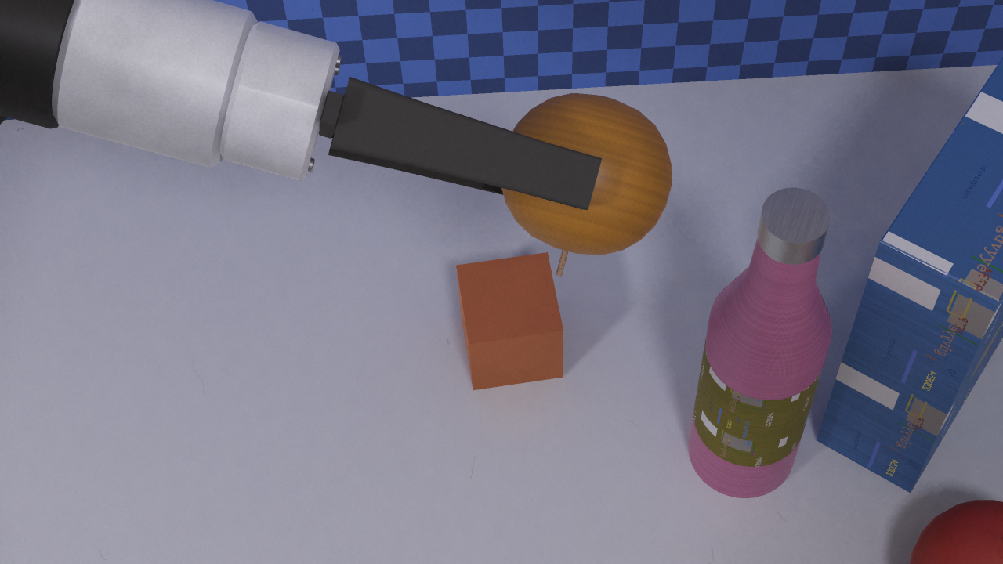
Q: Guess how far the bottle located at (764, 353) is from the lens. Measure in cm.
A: Around 72.9 centimeters.
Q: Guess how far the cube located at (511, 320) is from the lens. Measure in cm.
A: Around 85.8 centimeters.
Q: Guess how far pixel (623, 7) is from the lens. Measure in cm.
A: Around 95.3 centimeters.
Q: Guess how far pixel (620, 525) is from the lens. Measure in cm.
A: Around 84.7 centimeters.
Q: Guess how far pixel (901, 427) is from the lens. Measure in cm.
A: Around 80.7 centimeters.
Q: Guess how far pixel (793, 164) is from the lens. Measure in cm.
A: Around 97.7 centimeters.
